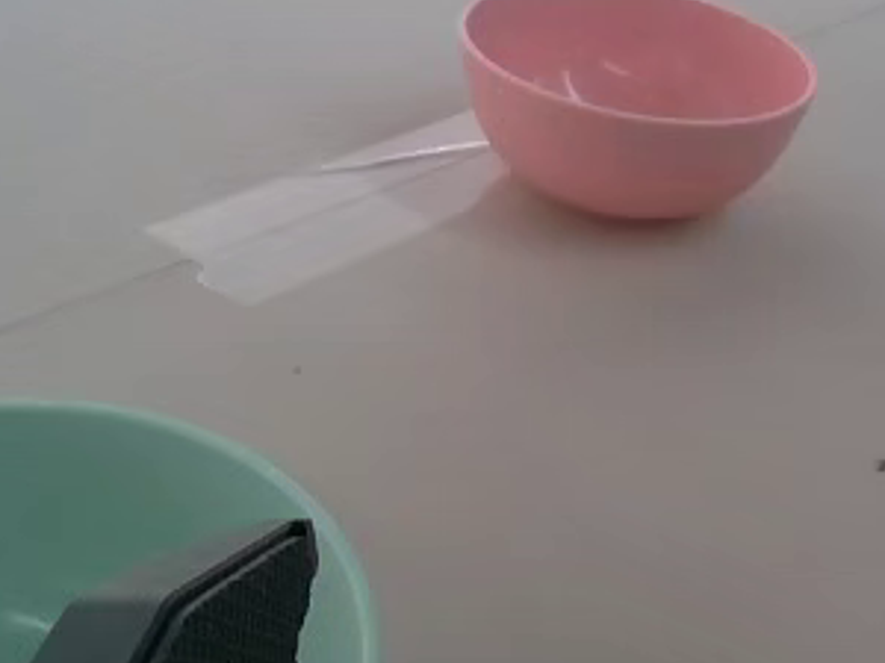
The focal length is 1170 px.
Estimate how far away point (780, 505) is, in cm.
32.0
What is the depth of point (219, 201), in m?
0.403
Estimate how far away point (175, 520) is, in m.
0.226
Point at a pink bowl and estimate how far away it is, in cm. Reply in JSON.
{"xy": [674, 125], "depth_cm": 36.4}
